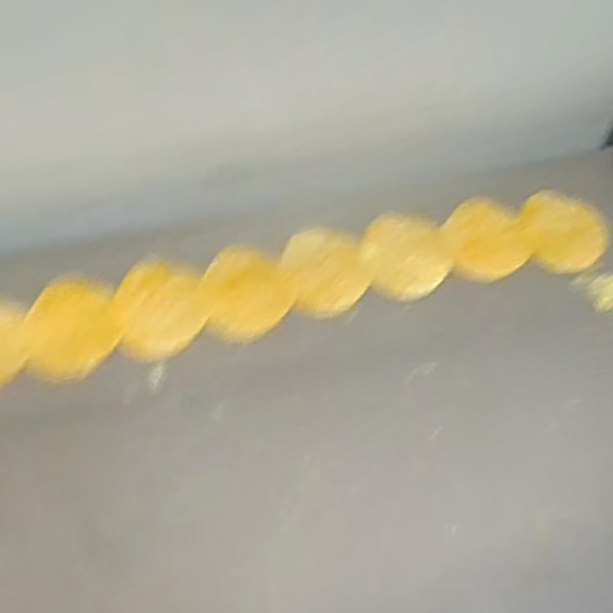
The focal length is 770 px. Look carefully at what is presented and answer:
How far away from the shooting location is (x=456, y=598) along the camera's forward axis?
1.709ft

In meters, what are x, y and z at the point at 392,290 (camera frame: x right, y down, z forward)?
(0.073, -0.013, 0.648)

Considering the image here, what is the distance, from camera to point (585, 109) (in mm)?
844

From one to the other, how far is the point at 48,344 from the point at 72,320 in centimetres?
2.7

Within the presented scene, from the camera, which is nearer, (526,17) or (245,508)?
(245,508)

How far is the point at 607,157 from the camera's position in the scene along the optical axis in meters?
0.803

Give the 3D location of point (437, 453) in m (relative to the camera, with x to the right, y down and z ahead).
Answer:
(0.097, 0.109, 0.572)

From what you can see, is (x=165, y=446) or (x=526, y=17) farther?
(x=526, y=17)

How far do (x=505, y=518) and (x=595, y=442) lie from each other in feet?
0.308

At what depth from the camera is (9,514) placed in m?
0.539

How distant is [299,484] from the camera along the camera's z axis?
56.0 centimetres

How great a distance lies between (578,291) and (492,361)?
0.106 meters

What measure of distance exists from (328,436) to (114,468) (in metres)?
0.156

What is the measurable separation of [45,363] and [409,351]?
0.935ft

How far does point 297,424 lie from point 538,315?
8.79 inches

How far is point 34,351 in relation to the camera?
60.6 centimetres

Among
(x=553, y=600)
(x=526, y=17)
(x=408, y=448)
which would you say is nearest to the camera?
(x=553, y=600)

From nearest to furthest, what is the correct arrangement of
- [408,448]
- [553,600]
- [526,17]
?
[553,600], [408,448], [526,17]

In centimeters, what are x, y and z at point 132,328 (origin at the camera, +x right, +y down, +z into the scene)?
(-14.0, 1.7, 62.3)

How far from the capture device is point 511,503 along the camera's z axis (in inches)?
21.83

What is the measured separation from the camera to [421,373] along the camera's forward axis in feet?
1.988

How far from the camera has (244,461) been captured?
56.9 centimetres

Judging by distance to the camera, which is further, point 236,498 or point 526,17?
point 526,17
